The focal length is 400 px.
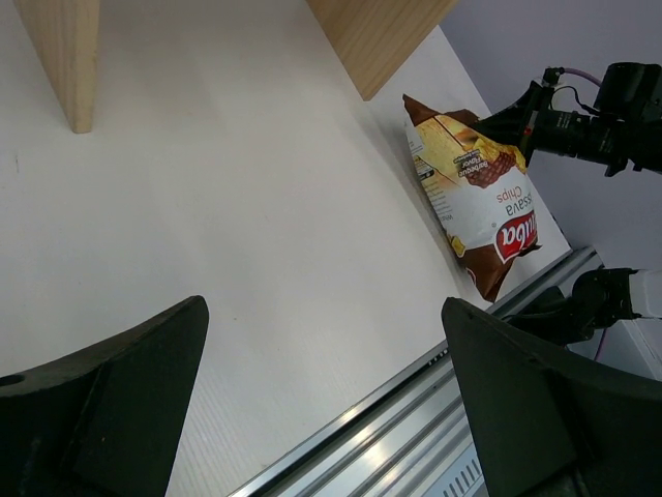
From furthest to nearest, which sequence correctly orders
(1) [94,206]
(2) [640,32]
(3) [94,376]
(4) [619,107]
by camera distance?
(2) [640,32], (4) [619,107], (1) [94,206], (3) [94,376]

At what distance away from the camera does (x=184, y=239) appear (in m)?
0.38

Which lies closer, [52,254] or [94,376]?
[94,376]

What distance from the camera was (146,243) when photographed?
14.08 inches

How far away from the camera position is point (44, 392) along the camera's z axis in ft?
0.21

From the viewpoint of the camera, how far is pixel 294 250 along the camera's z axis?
0.44m

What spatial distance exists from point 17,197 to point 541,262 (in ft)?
2.36

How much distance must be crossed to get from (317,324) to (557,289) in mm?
459

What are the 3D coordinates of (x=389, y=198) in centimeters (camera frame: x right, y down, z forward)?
(7.7, -7.3, 54.6)

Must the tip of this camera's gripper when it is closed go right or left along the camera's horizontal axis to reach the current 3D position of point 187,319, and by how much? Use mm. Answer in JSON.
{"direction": "left", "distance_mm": 43}

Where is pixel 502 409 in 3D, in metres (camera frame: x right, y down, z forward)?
(0.042, 0.039, 0.099)

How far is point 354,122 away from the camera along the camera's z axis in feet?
1.86

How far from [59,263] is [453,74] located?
2.400 ft

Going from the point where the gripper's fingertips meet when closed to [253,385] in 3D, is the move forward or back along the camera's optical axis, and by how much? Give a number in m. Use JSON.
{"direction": "forward", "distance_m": 0.212}

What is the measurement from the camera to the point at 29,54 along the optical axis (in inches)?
14.35

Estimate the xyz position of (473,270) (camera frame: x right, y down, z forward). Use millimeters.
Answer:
(187, 24, 535)

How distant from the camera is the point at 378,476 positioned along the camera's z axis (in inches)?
15.26

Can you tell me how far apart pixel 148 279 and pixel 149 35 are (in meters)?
0.28

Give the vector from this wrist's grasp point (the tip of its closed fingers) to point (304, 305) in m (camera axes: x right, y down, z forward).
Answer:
(-0.027, 0.036, 0.268)

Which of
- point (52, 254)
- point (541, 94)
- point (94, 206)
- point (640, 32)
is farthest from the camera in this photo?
point (640, 32)

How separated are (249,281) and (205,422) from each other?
0.13 meters

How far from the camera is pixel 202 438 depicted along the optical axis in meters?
0.32

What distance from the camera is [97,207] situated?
34.7cm

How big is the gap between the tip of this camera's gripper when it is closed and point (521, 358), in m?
0.07

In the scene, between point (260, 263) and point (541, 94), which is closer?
point (260, 263)

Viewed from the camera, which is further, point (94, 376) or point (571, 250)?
point (571, 250)

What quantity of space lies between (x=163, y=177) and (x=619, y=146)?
528 millimetres
